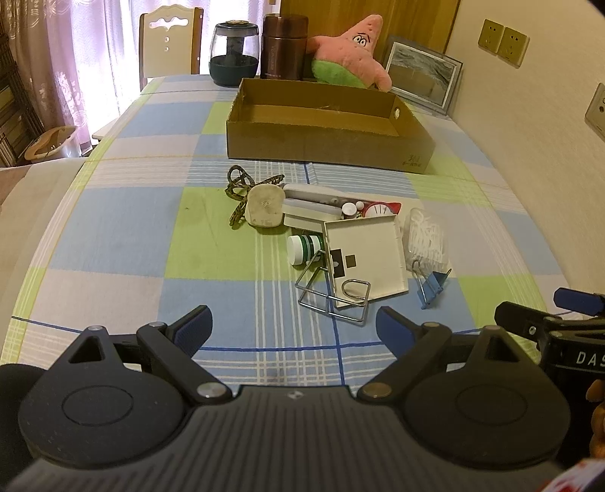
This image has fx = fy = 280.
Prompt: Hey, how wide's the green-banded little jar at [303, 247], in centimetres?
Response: About 3.9 centimetres

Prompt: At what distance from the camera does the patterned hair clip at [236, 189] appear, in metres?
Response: About 0.376 metres

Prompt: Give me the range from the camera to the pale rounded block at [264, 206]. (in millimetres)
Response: About 319 millimetres

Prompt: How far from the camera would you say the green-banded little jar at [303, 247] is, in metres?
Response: About 0.291 metres

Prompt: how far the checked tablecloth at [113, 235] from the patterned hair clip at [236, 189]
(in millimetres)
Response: About 176 millimetres

